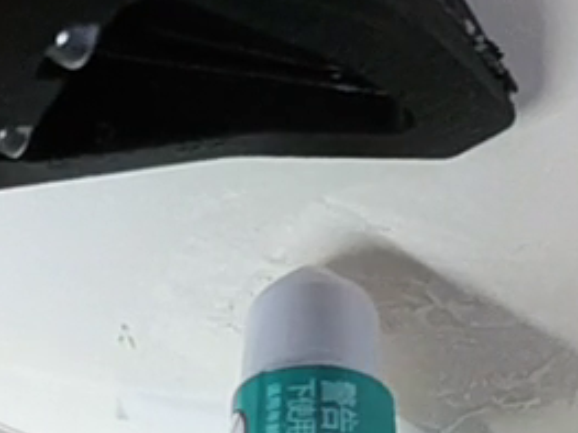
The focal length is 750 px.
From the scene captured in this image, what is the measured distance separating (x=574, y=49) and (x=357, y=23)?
48mm

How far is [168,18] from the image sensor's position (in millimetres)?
89

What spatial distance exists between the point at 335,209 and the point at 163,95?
4.1 cm

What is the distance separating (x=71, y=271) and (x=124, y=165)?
0.065m

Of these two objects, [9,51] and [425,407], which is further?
[425,407]

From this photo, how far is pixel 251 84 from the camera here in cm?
9.5

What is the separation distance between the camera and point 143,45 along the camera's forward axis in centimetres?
9.0

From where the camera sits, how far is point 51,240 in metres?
0.152

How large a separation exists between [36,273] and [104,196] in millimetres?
27

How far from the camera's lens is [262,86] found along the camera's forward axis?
9.5 cm

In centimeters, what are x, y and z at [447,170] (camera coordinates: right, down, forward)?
(2.4, -0.7, 11.3)

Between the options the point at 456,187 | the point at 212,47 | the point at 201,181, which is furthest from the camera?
the point at 201,181

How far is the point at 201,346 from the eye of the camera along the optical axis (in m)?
0.138

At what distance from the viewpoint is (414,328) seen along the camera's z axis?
119 millimetres

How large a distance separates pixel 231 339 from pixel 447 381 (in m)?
0.040

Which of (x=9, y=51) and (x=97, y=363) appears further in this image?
(x=97, y=363)

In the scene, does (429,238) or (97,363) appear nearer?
(429,238)

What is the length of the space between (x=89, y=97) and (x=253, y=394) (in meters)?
0.044

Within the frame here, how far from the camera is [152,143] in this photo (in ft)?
0.293

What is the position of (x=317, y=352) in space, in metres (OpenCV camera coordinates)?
(0.004, 0.018, 0.099)

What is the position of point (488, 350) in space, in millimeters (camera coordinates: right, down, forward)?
(31, 21, 114)

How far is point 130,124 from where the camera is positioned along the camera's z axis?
0.089 m

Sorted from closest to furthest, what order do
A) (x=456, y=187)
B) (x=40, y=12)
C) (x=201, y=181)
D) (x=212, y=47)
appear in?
(x=40, y=12) → (x=212, y=47) → (x=456, y=187) → (x=201, y=181)
